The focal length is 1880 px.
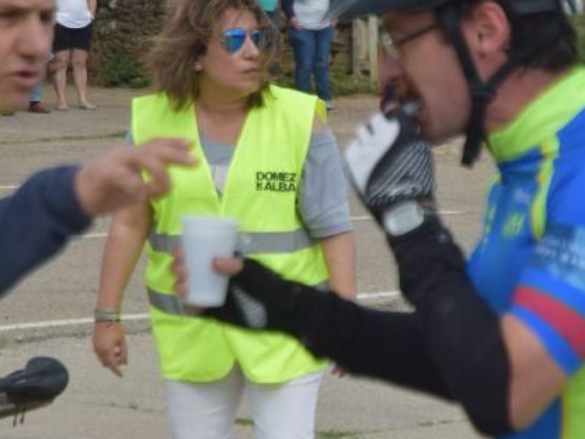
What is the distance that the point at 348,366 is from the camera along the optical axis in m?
3.05

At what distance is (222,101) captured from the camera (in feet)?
18.1

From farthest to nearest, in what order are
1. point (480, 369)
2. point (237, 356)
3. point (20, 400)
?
point (20, 400) → point (237, 356) → point (480, 369)

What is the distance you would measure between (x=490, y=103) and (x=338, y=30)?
22.9 m

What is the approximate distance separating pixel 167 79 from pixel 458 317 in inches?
122

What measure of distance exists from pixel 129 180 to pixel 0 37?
17.9 inches

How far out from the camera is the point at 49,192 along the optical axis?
2612mm

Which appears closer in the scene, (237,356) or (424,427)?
(237,356)

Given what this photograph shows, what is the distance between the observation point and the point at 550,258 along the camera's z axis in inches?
100

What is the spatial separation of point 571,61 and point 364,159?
36cm

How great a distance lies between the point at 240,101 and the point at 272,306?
100 inches

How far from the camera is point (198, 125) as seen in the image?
5.51m

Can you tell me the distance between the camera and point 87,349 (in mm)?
9199

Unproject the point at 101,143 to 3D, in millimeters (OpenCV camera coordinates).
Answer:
(-1925, -764, 18943)

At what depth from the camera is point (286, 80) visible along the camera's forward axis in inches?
981

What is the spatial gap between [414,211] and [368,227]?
10323 millimetres

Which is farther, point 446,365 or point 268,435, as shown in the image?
point 268,435

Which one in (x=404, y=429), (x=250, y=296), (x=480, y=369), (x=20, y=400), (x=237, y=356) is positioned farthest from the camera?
(x=404, y=429)

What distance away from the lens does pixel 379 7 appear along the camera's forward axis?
9.07ft

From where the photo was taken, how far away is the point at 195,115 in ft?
18.1

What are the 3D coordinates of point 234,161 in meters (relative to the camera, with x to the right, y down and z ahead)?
(-0.17, -0.17, 5.41)

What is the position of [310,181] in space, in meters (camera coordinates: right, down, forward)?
(0.05, -0.11, 5.49)

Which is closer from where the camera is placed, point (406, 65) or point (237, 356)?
point (406, 65)
